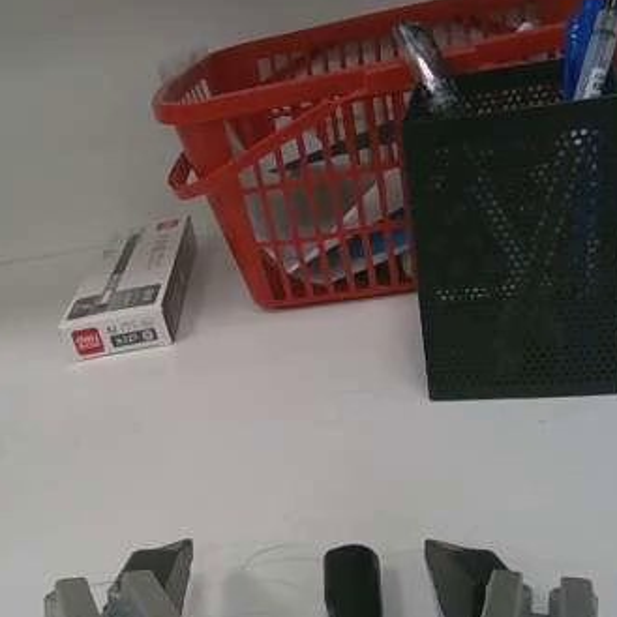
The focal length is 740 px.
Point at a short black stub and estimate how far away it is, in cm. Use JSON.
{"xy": [349, 586], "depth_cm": 20.7}
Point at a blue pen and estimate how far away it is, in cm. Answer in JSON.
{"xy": [578, 49], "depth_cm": 26.2}
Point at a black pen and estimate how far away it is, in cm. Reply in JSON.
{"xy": [422, 62], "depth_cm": 28.5}
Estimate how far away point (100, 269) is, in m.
0.45
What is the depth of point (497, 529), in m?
0.23
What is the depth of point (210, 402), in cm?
33.4
